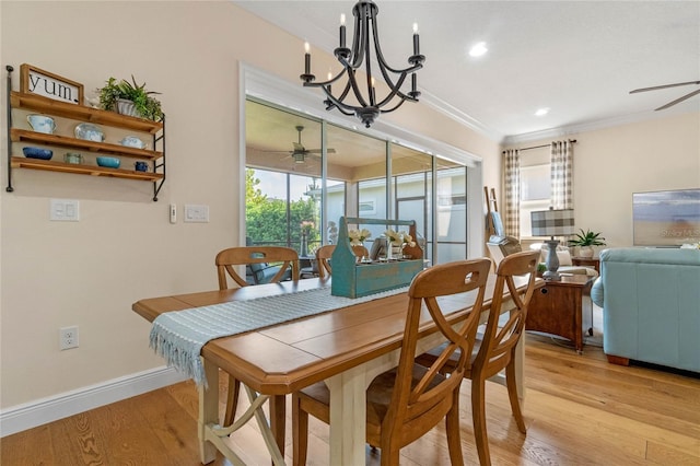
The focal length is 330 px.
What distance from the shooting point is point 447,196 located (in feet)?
18.2

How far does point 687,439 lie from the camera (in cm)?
161

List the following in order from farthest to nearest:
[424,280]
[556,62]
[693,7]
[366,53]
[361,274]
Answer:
[556,62], [693,7], [366,53], [361,274], [424,280]

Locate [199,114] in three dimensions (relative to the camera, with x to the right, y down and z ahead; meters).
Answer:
(-1.04, -0.82, 2.30)

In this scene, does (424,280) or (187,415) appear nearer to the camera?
(424,280)

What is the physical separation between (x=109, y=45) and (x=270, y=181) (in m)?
1.47

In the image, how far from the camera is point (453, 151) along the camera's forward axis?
504 cm

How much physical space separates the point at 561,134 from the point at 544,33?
3409 mm

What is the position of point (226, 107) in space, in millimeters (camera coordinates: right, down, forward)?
(-902, -918, 2438)

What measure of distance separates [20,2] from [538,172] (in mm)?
6716

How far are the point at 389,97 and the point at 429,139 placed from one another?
8.93ft

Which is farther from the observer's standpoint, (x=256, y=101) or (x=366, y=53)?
(x=256, y=101)

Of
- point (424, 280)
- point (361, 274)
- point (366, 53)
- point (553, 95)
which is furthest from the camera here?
point (553, 95)

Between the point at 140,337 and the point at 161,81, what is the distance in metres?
1.63

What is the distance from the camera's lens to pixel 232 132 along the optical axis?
247cm

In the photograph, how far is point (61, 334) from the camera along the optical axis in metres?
1.81

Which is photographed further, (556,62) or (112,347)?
(556,62)

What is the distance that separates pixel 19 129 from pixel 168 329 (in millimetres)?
1418

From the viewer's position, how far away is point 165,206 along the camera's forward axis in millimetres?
2156

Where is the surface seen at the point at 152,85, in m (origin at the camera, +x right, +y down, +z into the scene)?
(-1.24, -0.93, 2.09)

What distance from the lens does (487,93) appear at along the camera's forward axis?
424cm

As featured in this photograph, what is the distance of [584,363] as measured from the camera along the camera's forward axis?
98.9 inches

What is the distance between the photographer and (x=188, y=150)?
225 centimetres
